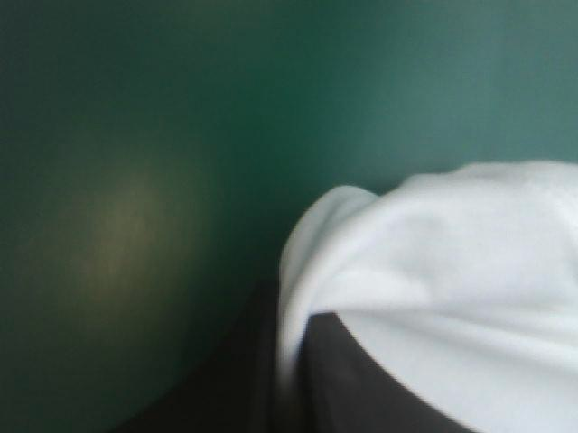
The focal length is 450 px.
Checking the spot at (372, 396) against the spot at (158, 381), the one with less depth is the spot at (372, 396).
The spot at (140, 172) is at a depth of 164 millimetres.
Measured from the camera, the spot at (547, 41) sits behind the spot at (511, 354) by 48 millimetres.
